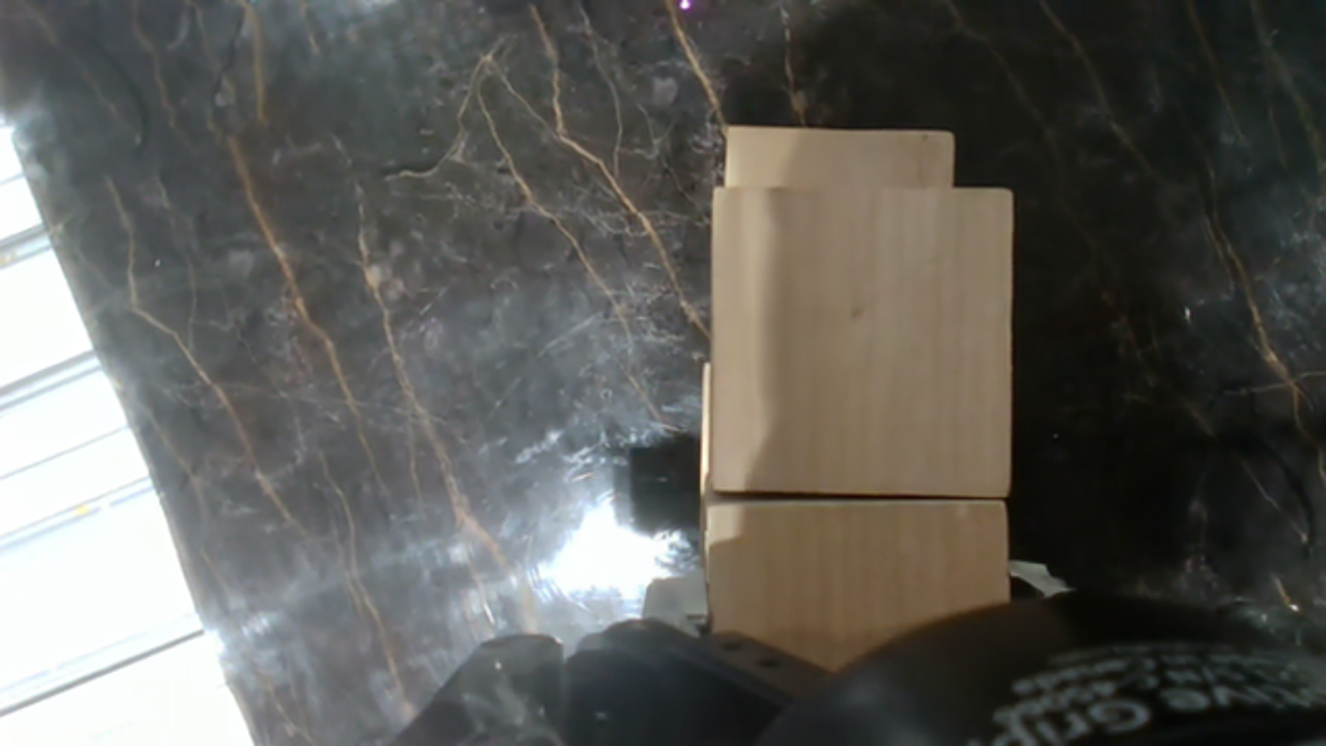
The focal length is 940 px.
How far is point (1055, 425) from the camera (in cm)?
29.6
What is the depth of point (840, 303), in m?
0.183
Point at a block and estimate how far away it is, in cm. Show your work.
Location: (862, 276)
Edge pixels: (859, 493), (862, 191)
Apparent span = √((862 - 859)² + (493 - 191)²) = 302 px
True span ≈ 5.9 cm
Distance = focal length · true span / apparent span = 940 · 5.9 / 302 = 18.4 cm
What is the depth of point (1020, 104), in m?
0.298
